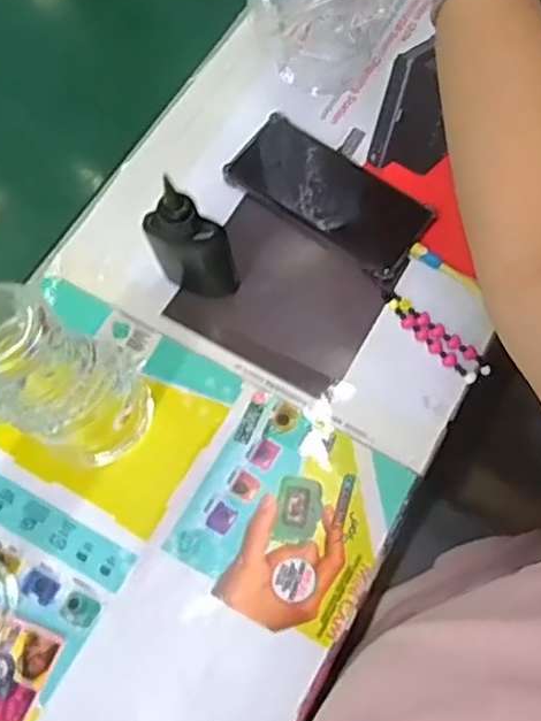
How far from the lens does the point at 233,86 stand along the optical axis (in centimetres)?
60.4

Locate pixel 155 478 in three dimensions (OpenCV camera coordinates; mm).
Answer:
(-80, 84, 506)

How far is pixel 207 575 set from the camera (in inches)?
18.83

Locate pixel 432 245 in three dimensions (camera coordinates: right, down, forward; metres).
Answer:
(0.130, -0.093, 0.537)

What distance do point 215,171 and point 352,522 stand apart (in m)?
0.305

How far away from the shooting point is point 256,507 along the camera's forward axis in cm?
49.3

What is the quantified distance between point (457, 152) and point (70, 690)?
418mm

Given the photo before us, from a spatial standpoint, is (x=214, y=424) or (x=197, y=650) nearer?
(x=197, y=650)

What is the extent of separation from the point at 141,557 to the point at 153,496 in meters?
0.042

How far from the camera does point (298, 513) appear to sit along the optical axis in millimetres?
489

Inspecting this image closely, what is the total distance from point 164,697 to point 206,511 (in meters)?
0.119

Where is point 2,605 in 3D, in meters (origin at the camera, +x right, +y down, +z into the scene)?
(-0.173, 0.160, 0.476)

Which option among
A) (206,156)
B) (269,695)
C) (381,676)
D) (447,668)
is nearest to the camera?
(447,668)

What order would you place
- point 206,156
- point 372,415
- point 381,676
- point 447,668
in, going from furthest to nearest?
point 206,156 > point 372,415 > point 381,676 > point 447,668

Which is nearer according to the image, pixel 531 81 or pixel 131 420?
pixel 531 81

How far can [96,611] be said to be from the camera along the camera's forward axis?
1.570 feet

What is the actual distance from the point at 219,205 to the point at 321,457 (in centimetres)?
22.3

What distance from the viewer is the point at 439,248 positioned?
532mm

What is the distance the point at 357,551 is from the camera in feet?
1.570

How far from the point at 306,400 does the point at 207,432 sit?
0.076 metres

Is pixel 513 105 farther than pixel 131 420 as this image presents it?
No

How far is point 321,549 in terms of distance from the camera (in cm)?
47.9

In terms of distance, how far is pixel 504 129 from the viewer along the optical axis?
0.360 m
